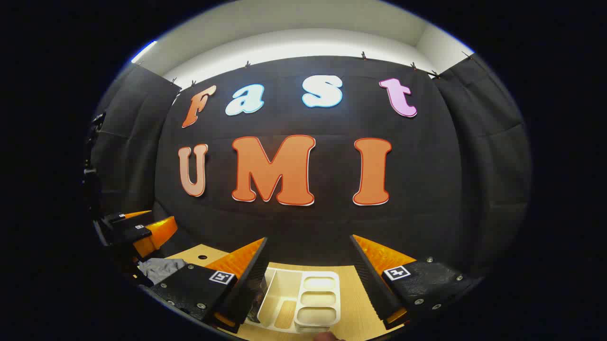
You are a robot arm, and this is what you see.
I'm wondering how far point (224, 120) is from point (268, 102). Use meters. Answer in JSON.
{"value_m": 0.244}
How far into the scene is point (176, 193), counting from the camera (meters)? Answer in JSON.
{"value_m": 0.663}
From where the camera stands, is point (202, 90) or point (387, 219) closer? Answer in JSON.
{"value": "point (387, 219)"}
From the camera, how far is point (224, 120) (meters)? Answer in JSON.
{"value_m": 0.629}
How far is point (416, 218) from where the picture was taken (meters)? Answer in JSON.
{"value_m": 0.530}
